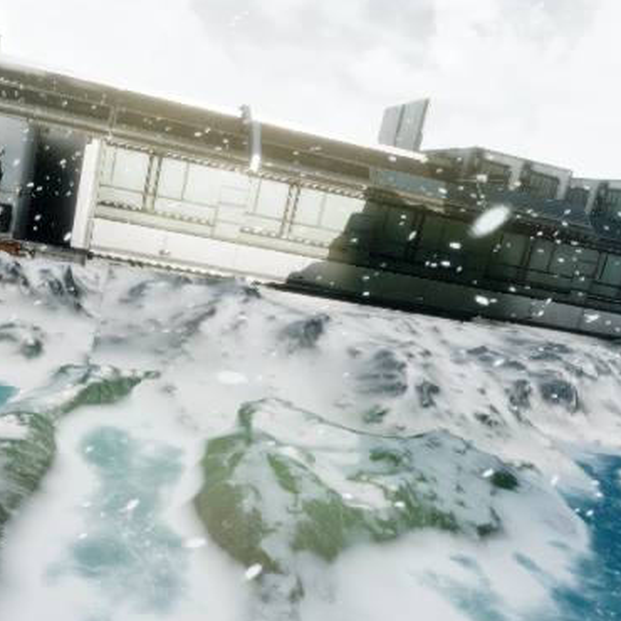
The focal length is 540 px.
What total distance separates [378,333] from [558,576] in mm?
6331

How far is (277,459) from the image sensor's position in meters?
6.43

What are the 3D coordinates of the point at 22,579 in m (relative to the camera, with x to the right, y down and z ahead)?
(-2.34, 2.18, 4.20)

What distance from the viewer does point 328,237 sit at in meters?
14.3

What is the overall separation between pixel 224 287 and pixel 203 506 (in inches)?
254

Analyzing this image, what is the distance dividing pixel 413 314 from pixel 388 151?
560cm

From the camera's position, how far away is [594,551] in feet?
24.8

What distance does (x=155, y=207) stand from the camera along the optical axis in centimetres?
1270

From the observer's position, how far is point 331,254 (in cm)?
1449

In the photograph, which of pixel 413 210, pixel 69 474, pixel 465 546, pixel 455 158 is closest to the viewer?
pixel 69 474

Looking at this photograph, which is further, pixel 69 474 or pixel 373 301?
pixel 373 301

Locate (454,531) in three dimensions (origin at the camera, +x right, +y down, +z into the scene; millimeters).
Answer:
(1579, 2490, 6590)

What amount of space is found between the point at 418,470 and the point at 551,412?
5.34m

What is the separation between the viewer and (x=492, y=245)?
52.4 ft

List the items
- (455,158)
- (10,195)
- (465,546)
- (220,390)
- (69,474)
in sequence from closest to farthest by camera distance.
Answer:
(69,474)
(465,546)
(220,390)
(10,195)
(455,158)

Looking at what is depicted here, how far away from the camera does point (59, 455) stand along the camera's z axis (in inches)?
231

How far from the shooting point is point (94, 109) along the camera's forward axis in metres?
16.4

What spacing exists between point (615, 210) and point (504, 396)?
11118mm

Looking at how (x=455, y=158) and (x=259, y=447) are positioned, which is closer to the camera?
(x=259, y=447)

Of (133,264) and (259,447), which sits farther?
(133,264)

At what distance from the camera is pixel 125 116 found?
1678cm

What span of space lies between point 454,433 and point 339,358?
2336 mm

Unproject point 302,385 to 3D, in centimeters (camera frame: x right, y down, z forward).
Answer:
(-18, 126, 941)
